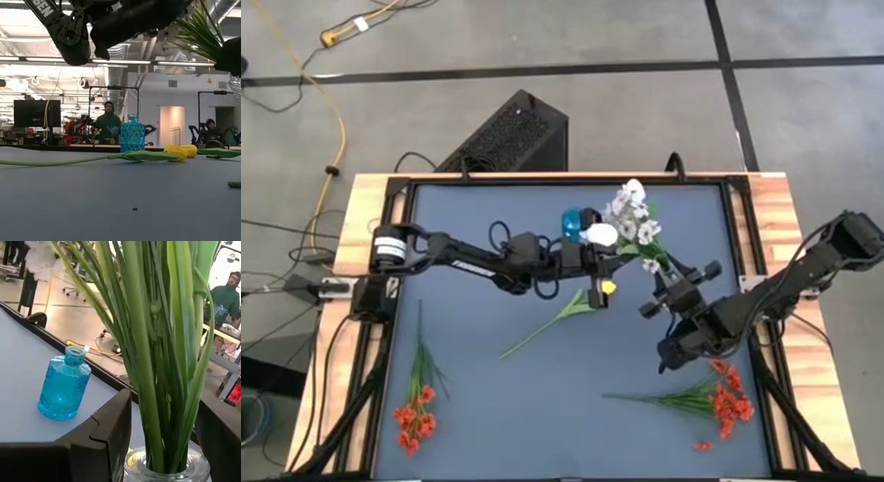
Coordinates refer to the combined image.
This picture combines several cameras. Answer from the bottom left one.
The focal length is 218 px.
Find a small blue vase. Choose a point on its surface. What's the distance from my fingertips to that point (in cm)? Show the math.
Where the fingertips would meet: pixel (164, 399), depth ≈ 10.9 cm
Small blue vase: pixel (64, 385), depth ≈ 31.6 cm
Ahead = object depth − fingertip depth = 31.6 − 10.9 = 20.7 cm
Right of the fingertips ≈ -12.5 cm
Down from the fingertips ≈ 1.6 cm
Distance = √(ahead² + right² + down²) = √(20.7² + (-12.5)² + 1.6²) = 24.2 cm
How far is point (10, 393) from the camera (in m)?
0.344
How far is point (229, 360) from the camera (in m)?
3.136
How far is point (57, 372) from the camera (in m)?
0.308
